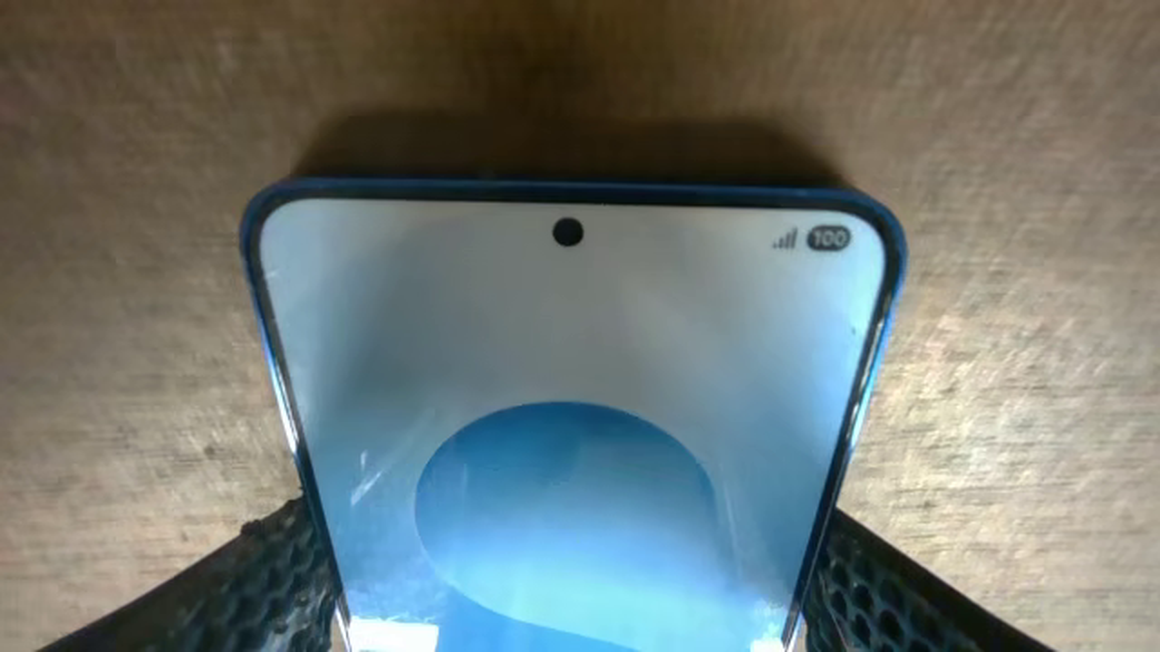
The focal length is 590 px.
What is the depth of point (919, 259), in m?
0.076
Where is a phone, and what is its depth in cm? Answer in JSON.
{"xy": [573, 355], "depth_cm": 7.0}
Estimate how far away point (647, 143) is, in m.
0.070
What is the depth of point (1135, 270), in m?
0.077
